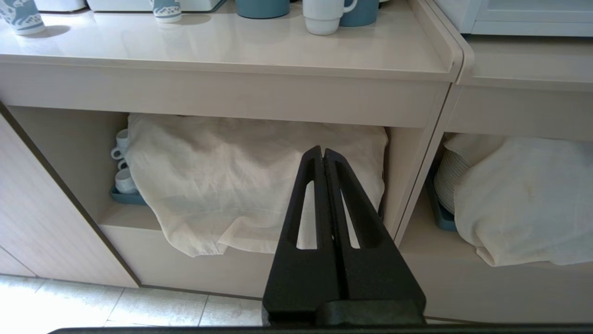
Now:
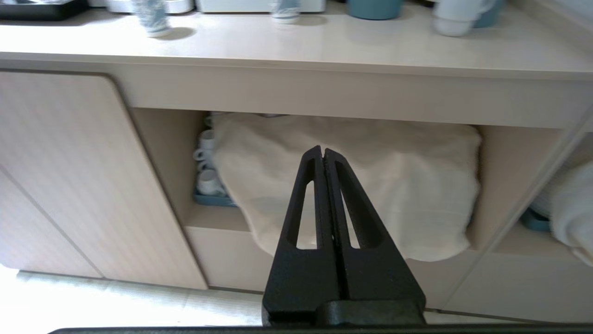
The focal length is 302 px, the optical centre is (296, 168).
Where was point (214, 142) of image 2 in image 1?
[128, 141]
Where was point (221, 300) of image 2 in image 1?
[153, 299]
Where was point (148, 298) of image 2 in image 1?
[81, 297]
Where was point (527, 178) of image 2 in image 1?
[408, 178]
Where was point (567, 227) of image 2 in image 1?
[473, 227]
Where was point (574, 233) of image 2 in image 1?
[478, 233]
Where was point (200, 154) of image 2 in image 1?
[117, 152]
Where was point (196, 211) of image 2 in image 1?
[114, 209]
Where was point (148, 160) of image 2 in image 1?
[38, 159]
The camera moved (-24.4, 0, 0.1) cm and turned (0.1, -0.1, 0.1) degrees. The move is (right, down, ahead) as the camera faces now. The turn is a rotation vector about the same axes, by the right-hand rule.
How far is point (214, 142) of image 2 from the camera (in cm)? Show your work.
Same point in image 1: (128, 141)
Lens distortion: small
Corrected for the turn = (128, 141) rotated by (-0.1, 0.1, -0.1) degrees = (129, 142)
Shift in x = 129 - 214 = -85 px
Pixels from centre = 129 - 296 = -167 px
Depth = (focal length * move right - pixels from centre * move ahead) / shift = (302 * (-24.4) - (-167) * 0.1) / (-85) = (-7368.8 - (-16.7)) / (-85) = -7352.1 / (-85) = 86.5 cm
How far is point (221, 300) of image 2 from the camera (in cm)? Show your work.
Same point in image 1: (153, 299)
Lens distortion: small
Corrected for the turn = (153, 299) rotated by (-0.1, 0.1, -0.1) degrees = (154, 300)
Shift in x = 154 - 221 = -67 px
Pixels from centre = 154 - 296 = -142 px
Depth = (focal length * move right - pixels from centre * move ahead) / shift = (302 * (-24.4) - (-142) * 0.1) / (-67) = (-7368.8 - (-14.2)) / (-67) = -7354.6 / (-67) = 109.8 cm
